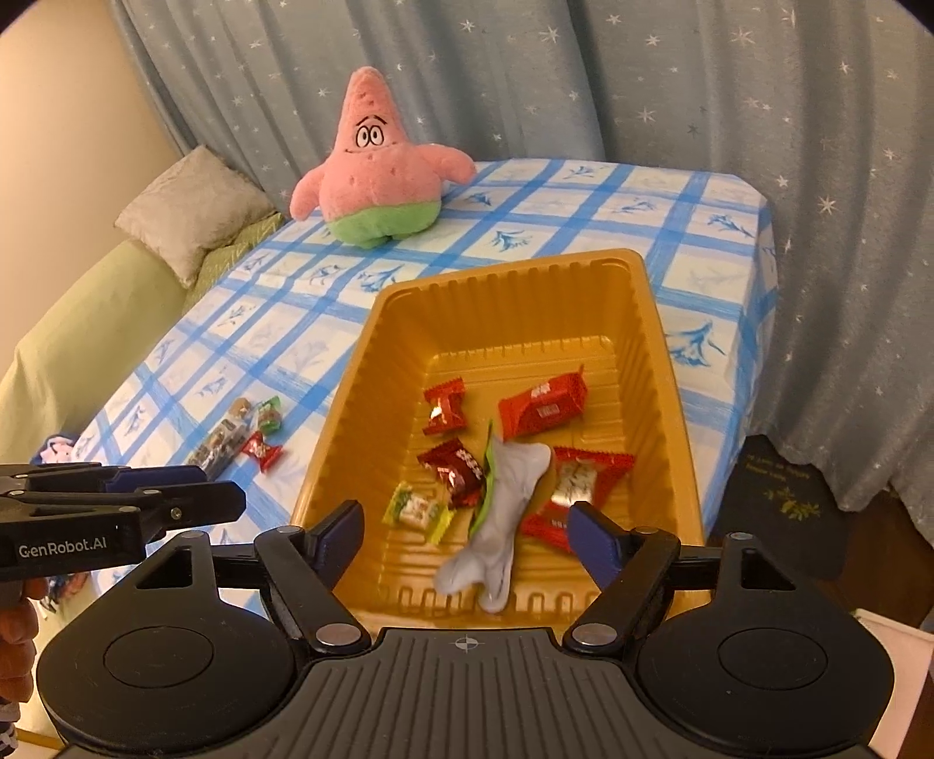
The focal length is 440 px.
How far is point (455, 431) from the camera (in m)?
0.324
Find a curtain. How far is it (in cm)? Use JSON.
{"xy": [701, 88], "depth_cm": 45.0}
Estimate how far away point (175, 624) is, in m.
0.051
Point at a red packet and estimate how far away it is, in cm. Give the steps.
Position in the image: (543, 406)
Opposite edges: (501, 421), (586, 392)
Span in the image = √((586 − 501)² + (421 − 392)²) = 90 px
Physical span ≈ 6.3 cm
Depth = focal length × physical span / span in the image = 440 × 6.3 / 90 = 30.8 cm
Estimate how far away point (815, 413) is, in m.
0.754
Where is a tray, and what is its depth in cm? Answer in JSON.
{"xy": [654, 327], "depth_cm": 24.7}
